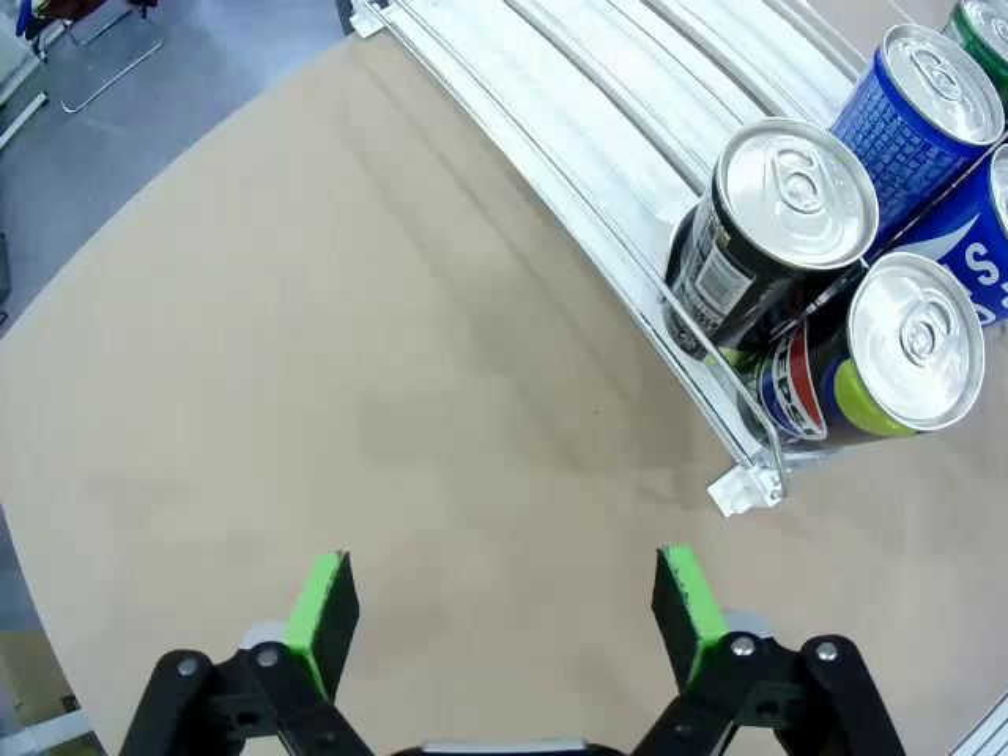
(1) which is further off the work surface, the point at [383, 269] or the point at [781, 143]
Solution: It's the point at [781, 143].
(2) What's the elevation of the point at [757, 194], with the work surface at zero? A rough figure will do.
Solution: Its height is 12 centimetres.
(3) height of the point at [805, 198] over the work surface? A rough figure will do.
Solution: Its height is 12 centimetres.
